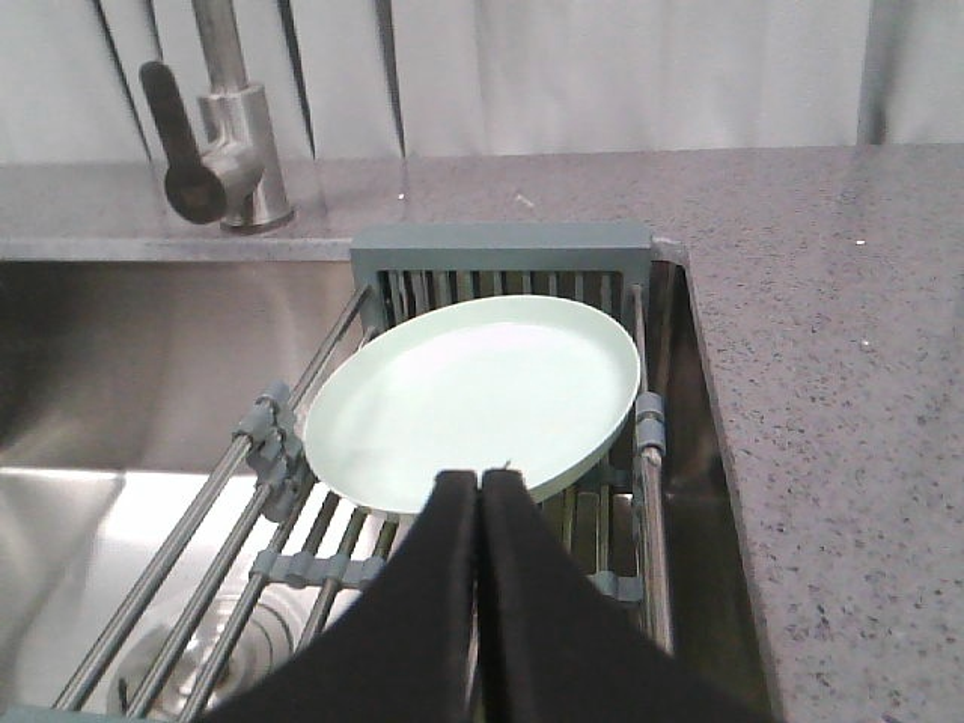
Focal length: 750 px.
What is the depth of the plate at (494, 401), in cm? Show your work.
Physical size ~ 16.8 cm
Endpoints: (307, 423), (637, 385)
Apparent size = sqrt((637 - 307)**2 + (423 - 385)**2) = 332 px
Depth = focal length * physical size / apparent size = 750 * 16.8 / 332 = 38.0 cm
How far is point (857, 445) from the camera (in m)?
0.269
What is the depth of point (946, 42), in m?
0.526
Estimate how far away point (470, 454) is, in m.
0.364
